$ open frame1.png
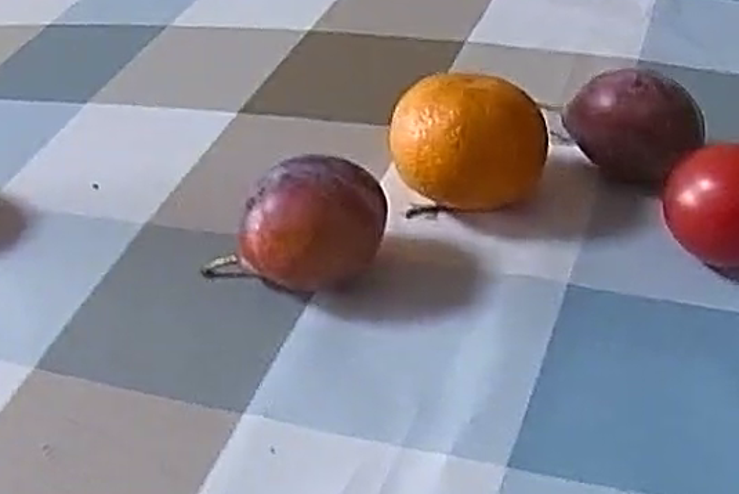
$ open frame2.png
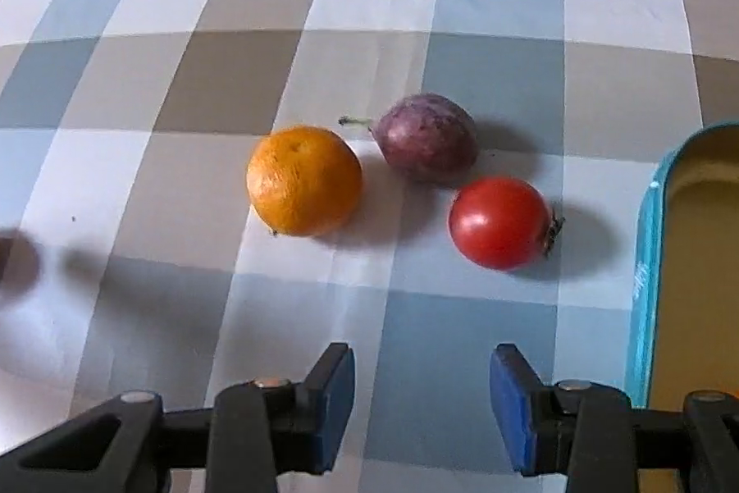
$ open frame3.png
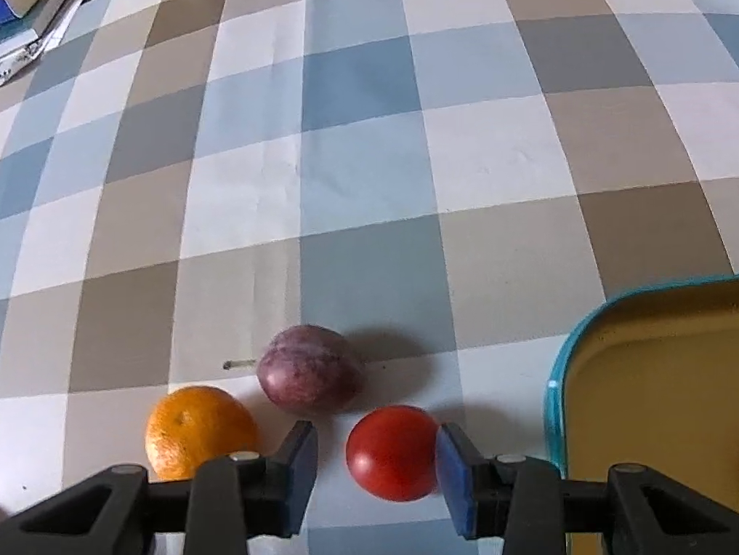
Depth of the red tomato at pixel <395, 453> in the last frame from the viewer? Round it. I'd say 17 cm.
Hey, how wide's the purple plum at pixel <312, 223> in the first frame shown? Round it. Probably around 4 cm.
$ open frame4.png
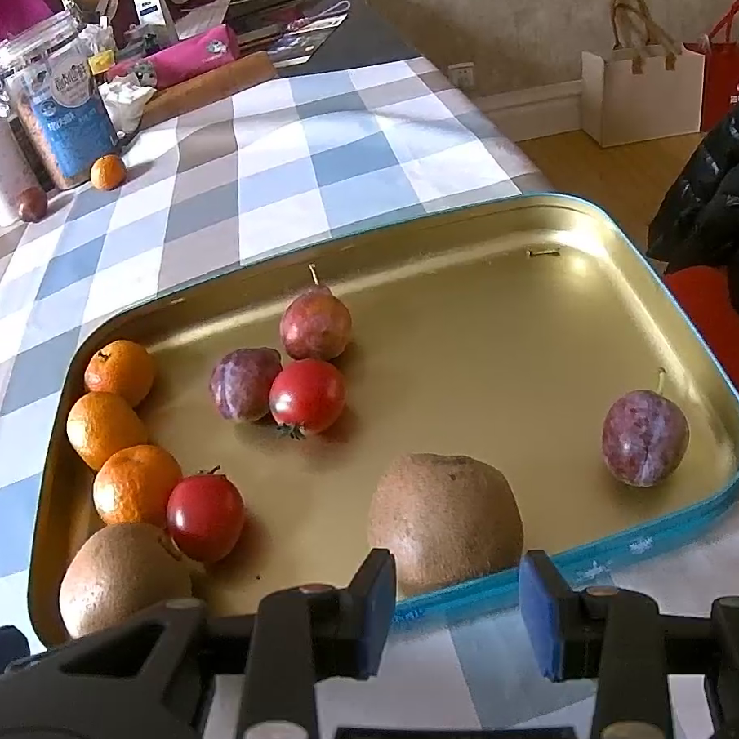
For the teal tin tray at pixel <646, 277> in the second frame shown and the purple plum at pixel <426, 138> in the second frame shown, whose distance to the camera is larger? The purple plum is the more distant one.
